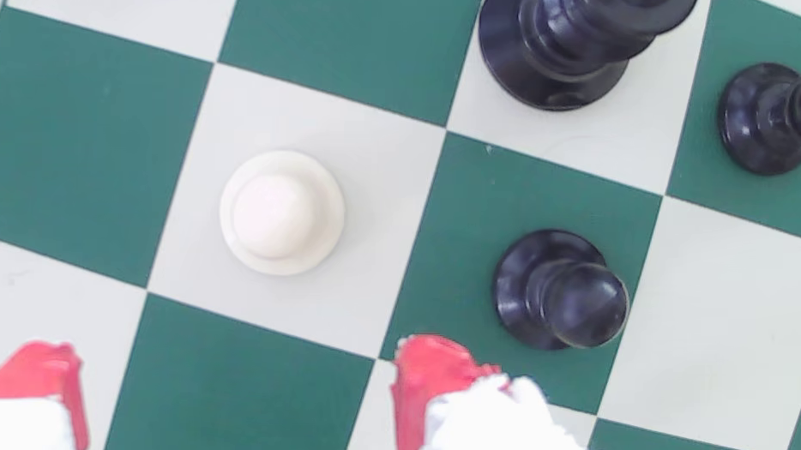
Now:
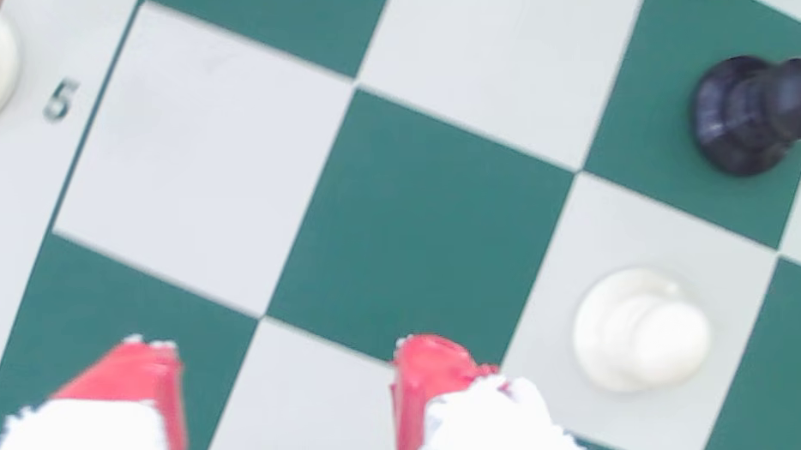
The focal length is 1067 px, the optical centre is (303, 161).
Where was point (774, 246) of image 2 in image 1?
[591, 411]
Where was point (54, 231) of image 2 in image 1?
out of view
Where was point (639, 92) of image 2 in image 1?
[432, 276]
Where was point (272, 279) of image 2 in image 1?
out of view
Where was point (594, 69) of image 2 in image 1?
[383, 259]
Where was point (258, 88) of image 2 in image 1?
[56, 300]
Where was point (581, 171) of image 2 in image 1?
[375, 361]
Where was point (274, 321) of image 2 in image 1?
out of view
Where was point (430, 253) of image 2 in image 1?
[232, 446]
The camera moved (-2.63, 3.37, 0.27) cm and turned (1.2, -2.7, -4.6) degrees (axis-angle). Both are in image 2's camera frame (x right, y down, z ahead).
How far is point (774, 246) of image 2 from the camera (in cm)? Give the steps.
Same point in image 1: (591, 411)
Lens distortion: too large to triangulate
Depth ≈ 15.4 cm
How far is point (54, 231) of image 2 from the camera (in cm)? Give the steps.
Same point in image 1: out of view, so can't triangulate
Depth ≈ 16.3 cm
